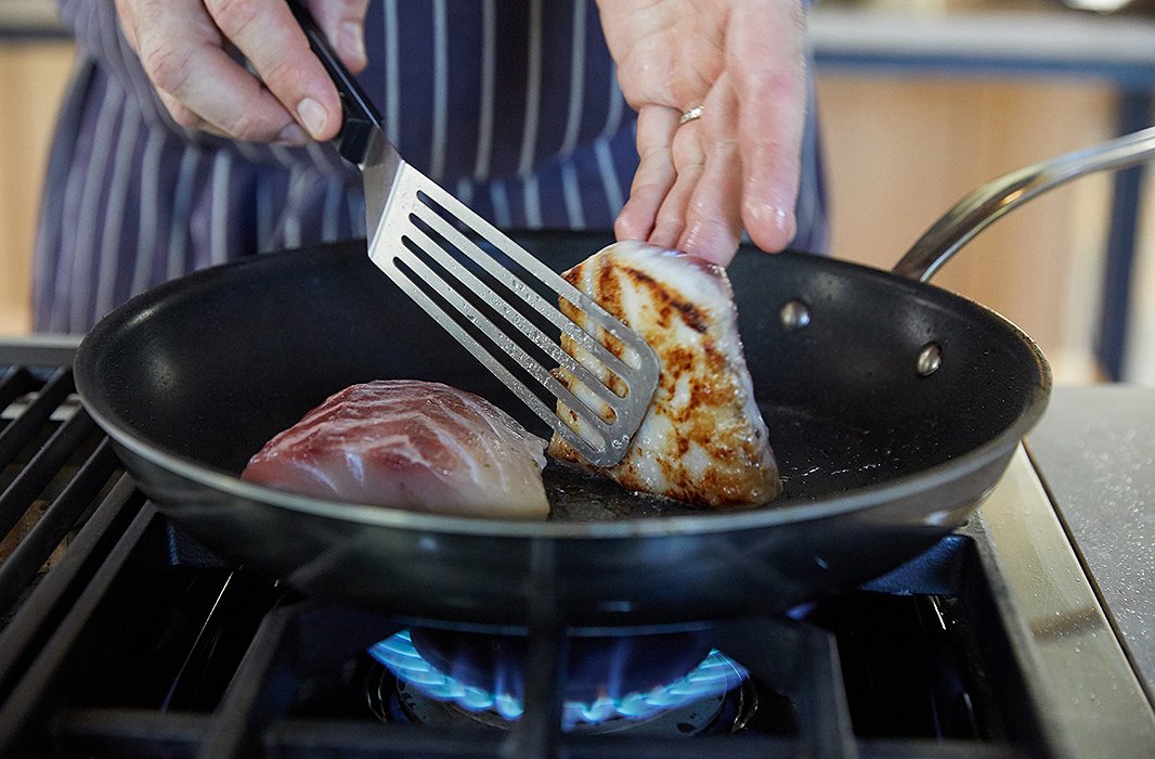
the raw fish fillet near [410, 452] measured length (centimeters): 9.3
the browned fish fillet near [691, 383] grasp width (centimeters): 7.3
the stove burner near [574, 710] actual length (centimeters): 10.5
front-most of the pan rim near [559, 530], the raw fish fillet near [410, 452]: pan rim
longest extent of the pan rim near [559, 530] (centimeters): 24.2
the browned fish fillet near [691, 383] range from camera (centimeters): 61.4
